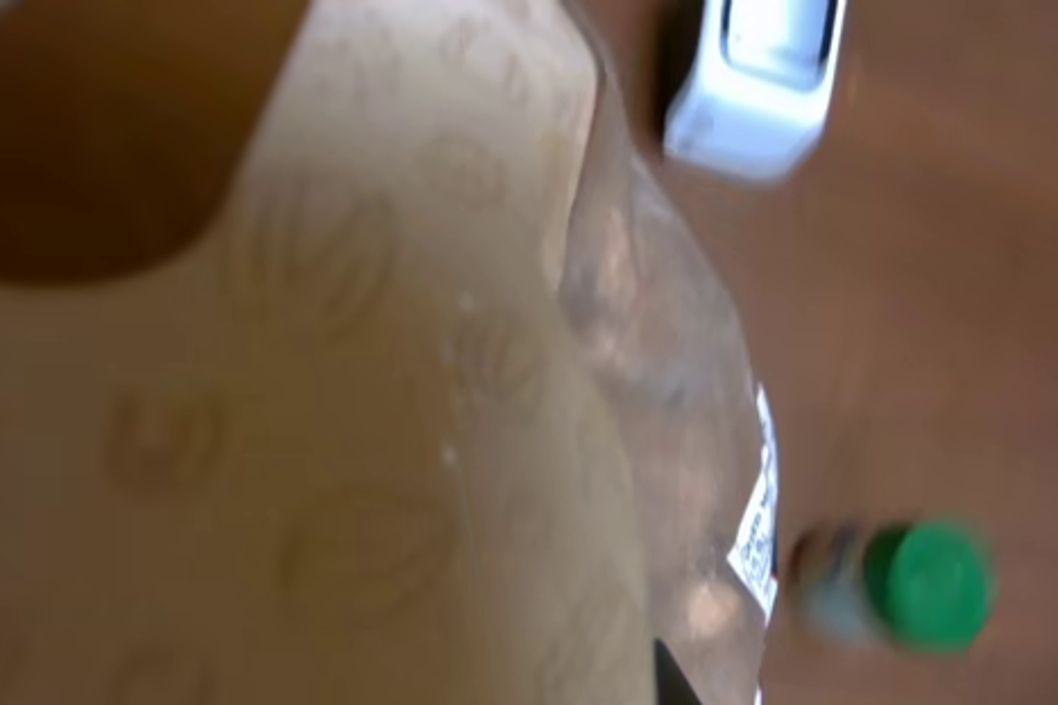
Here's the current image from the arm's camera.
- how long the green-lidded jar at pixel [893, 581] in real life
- 10.3cm
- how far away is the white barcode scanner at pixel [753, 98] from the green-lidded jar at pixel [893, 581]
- 27.2cm
